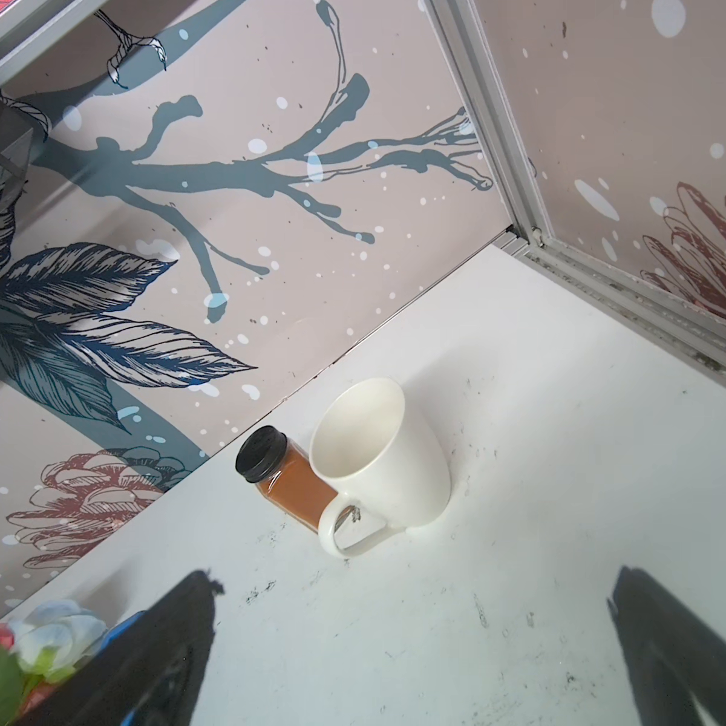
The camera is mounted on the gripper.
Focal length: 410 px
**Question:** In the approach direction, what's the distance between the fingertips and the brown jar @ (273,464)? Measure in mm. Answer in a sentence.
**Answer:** In the gripper's forward direction, the gap from the tips to the brown jar @ (273,464) measures 189 mm.

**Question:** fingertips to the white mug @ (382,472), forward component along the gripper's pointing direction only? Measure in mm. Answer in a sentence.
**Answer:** Measured along the approach axis, the fingertips are short of the white mug @ (382,472) by 144 mm.

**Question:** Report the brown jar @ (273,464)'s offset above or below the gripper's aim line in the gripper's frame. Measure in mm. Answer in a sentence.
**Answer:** The up/down move of the end effector in its own frame that lines it up with the brown jar @ (273,464) is 126 mm down.

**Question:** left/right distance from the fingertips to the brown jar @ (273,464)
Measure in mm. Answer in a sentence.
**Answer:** Compared with the fingertips, the brown jar @ (273,464) sits off to the side by 116 mm left.

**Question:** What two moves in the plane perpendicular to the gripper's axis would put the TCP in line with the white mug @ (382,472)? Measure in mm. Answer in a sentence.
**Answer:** The in-plane displacement from the gripper axis to the white mug @ (382,472) amounts to 25 mm left and 93 mm down.

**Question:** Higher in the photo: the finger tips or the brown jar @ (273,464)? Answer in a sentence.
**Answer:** The brown jar @ (273,464) is higher in the photo.

